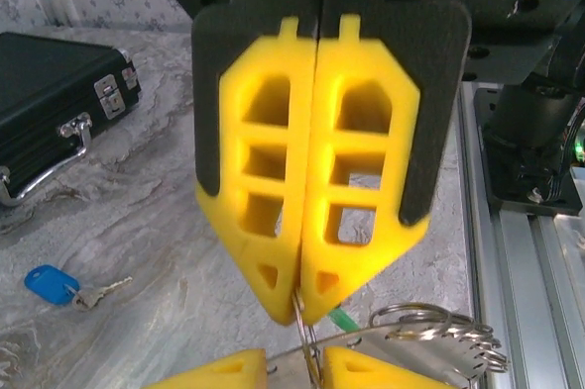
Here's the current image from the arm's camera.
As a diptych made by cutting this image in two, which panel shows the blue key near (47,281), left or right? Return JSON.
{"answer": "left"}
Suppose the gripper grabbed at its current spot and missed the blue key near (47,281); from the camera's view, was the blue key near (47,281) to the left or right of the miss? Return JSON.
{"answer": "left"}
